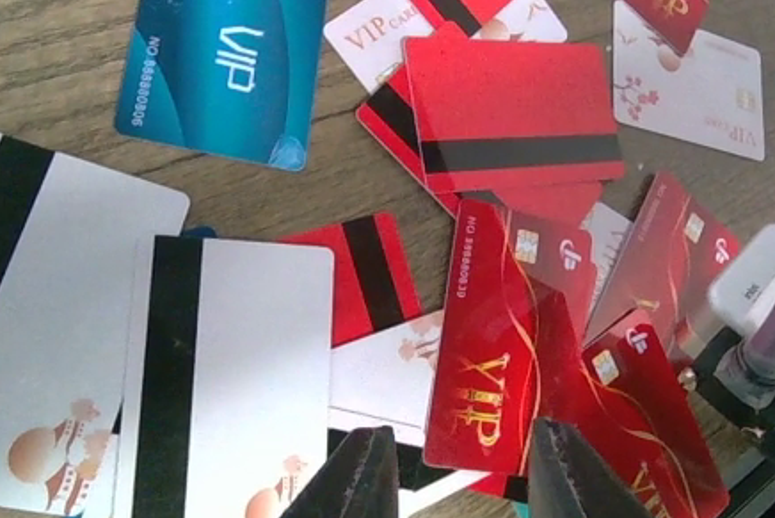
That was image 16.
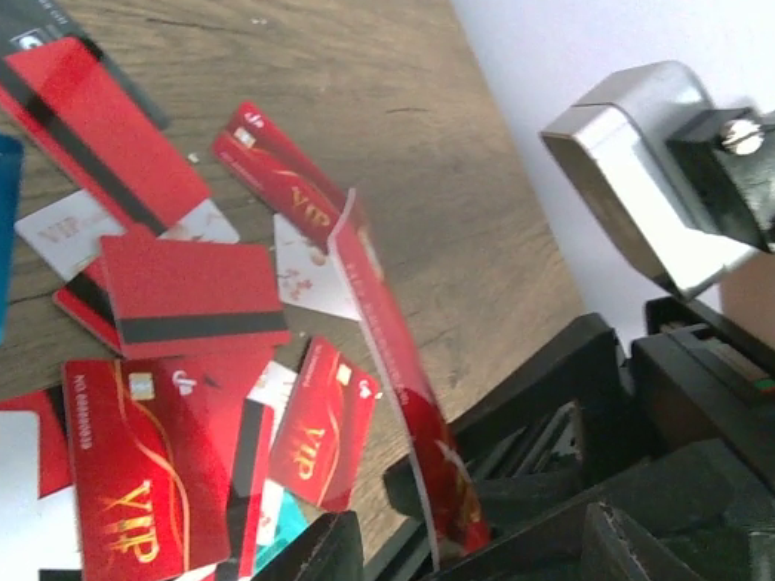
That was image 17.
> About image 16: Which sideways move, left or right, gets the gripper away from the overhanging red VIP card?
left
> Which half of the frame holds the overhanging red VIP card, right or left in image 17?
left
